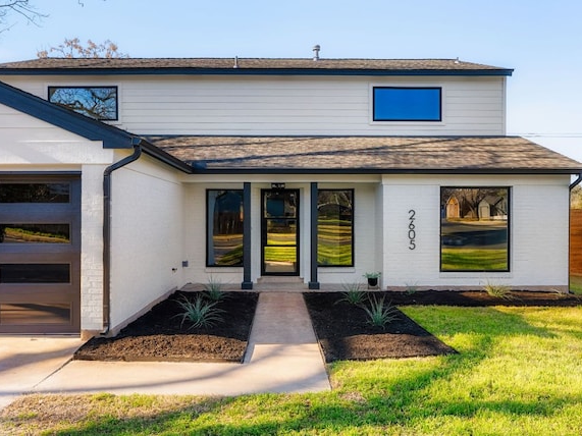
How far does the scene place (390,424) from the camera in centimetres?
343

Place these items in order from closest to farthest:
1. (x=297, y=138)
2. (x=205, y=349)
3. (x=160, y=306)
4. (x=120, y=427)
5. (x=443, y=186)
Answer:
1. (x=120, y=427)
2. (x=205, y=349)
3. (x=160, y=306)
4. (x=443, y=186)
5. (x=297, y=138)

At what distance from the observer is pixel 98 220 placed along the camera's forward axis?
5715 mm

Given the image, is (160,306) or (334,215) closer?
(160,306)

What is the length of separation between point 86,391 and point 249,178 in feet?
20.3

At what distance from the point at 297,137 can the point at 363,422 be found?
28.9 feet

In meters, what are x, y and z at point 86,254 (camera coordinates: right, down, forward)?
(-3.01, 0.53, 5.71)

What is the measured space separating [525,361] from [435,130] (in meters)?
7.88

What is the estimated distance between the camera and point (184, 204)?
33.2ft

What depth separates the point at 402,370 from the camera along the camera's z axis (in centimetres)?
458

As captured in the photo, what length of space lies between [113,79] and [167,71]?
1615mm

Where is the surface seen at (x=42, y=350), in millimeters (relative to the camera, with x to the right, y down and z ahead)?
(-3417, 1827, 5325)

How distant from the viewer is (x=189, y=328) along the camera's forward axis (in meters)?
6.16

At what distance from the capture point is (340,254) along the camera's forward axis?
10.3 metres

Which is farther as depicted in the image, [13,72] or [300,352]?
[13,72]

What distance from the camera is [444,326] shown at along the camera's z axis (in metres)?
6.42

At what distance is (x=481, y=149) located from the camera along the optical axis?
10255mm

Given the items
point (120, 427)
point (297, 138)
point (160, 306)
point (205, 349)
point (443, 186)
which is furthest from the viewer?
point (297, 138)

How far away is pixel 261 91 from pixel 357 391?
30.1 ft

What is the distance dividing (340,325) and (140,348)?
3106mm

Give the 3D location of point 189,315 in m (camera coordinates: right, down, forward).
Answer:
(-1.74, 1.66, 6.66)

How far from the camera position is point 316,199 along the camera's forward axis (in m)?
9.64

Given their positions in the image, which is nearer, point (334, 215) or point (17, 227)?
point (17, 227)
